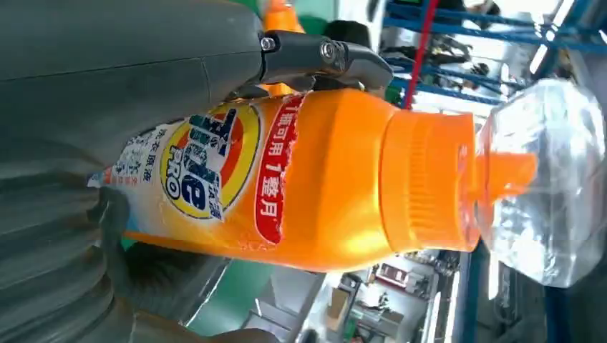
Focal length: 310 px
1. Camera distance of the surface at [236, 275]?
~695 mm
